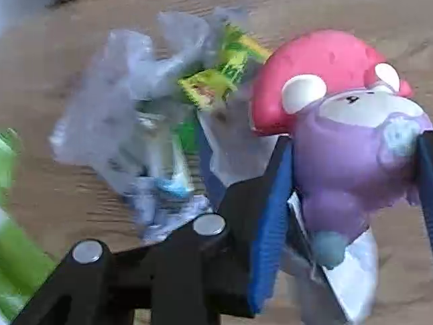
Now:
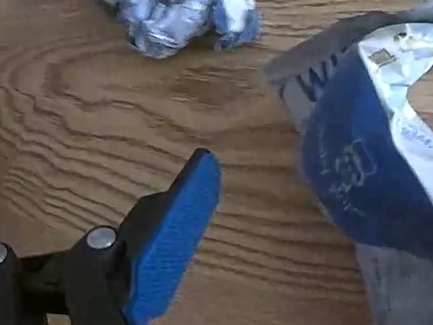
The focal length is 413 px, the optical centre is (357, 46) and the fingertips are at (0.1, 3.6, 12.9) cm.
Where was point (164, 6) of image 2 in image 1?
[165, 211]
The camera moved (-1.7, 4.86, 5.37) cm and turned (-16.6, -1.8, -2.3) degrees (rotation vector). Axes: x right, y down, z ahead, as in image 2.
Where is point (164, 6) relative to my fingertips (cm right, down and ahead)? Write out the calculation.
Match in image 1: (165, 211)
Lens distortion: too large to triangulate
Depth ≈ 17.8 cm
Right of the camera ≈ -9.0 cm
Down from the camera ≈ -1.9 cm
From the fingertips = (right, down, depth) - fingertips = (-9.0, -1.9, 17.8) - (0.1, 3.6, 12.9) = (-9.1, -5.5, 4.9) cm
Between the fingers? no
